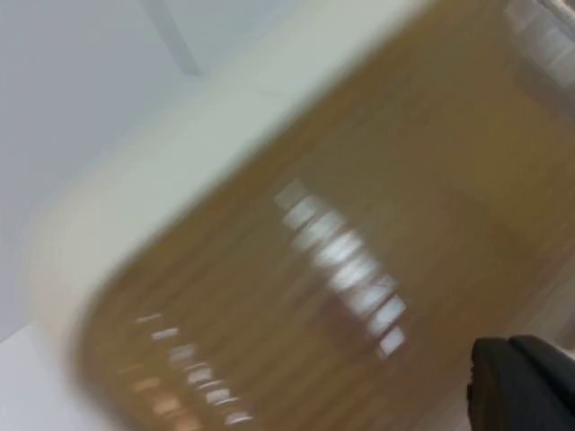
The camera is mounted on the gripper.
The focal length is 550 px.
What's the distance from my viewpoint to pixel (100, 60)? 39.6 centimetres
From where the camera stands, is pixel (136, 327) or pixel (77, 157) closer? pixel (136, 327)
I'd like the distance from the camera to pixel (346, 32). 23.6 centimetres
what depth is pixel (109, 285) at 21.1 centimetres
